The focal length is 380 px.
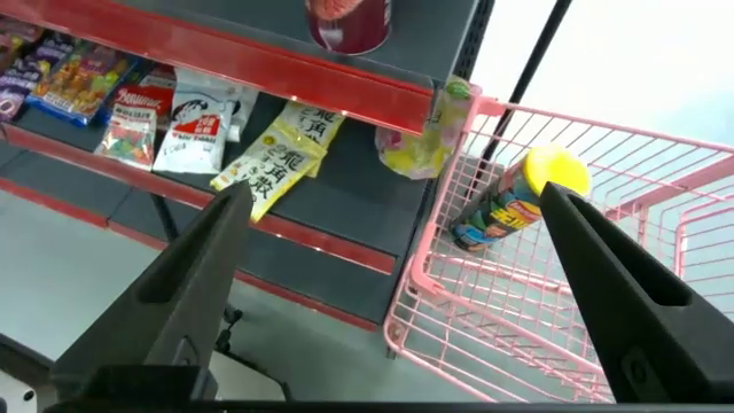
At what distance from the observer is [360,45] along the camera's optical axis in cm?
28.6

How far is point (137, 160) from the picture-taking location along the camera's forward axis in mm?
741

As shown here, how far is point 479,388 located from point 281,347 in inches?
22.00

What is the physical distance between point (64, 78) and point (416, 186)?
30.30 inches

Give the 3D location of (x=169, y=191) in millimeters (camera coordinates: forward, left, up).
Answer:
(748, 383, 32)

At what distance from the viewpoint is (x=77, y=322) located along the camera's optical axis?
3.687ft

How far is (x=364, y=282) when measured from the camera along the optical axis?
1.03m

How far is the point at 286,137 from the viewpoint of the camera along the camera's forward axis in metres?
0.74

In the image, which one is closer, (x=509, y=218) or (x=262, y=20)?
(x=262, y=20)

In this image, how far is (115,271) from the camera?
3.859 feet

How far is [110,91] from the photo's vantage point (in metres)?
0.79

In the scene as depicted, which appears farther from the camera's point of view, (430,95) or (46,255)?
(46,255)

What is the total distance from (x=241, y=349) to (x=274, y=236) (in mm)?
332

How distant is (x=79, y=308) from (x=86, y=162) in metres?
0.61

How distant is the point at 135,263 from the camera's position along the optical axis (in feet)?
3.88

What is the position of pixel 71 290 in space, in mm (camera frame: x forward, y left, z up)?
(1159, 890, -255)

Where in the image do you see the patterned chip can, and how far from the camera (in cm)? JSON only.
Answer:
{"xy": [512, 201], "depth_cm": 42.5}

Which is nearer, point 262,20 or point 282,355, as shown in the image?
point 262,20
